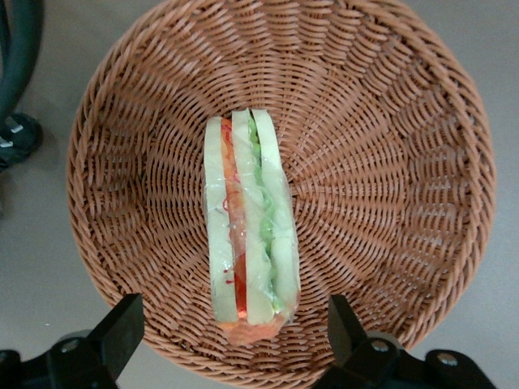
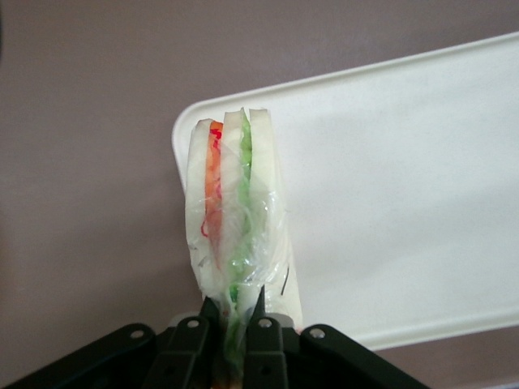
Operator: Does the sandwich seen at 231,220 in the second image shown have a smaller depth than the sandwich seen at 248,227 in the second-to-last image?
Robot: Yes.
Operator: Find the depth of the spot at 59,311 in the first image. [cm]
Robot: 30.8
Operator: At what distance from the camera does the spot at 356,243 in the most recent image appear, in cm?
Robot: 30.3
